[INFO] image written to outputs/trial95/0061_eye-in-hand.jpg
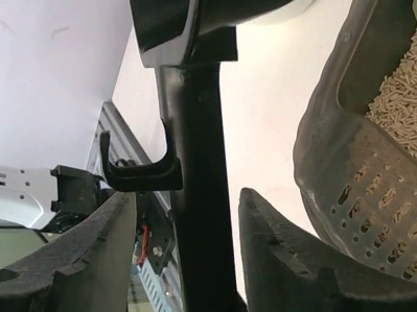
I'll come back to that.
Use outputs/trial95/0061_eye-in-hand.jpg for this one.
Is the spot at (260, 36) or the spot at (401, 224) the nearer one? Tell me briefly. the spot at (401, 224)
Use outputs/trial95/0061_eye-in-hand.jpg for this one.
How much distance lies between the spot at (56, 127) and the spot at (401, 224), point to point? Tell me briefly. Estimated: 0.74 m.
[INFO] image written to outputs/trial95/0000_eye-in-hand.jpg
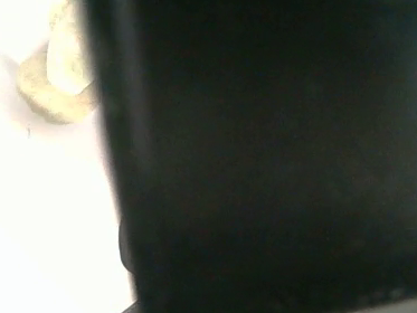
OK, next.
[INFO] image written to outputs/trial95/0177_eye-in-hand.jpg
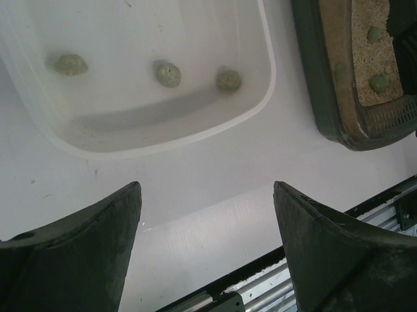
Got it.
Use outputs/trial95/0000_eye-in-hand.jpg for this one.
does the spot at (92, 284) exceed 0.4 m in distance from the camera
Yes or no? no
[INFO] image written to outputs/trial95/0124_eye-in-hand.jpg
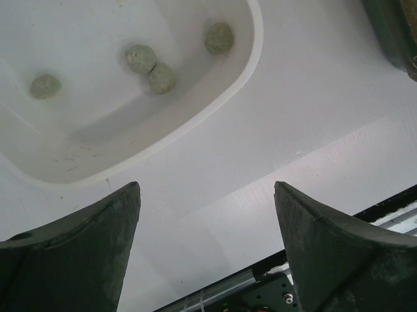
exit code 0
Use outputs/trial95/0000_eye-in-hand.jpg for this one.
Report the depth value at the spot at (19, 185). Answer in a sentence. It's 0.20 m away.
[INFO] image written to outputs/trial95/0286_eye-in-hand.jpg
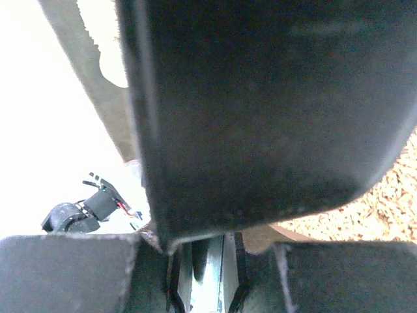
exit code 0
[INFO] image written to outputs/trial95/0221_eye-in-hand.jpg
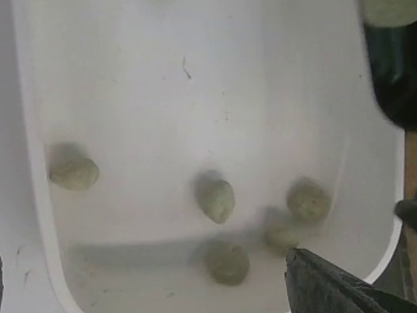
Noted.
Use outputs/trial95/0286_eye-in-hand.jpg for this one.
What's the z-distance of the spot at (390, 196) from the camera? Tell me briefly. Approximately 0.13 m.
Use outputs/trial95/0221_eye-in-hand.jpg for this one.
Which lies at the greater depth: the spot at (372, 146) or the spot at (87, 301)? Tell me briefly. The spot at (372, 146), I'd say.
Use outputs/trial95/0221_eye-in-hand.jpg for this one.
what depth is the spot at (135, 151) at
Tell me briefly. About 0.37 m from the camera.
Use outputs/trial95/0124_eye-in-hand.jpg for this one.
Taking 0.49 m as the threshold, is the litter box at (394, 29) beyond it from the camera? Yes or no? no
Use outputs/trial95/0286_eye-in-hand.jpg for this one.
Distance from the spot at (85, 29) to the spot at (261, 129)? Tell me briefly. Roughly 0.20 m in a straight line.
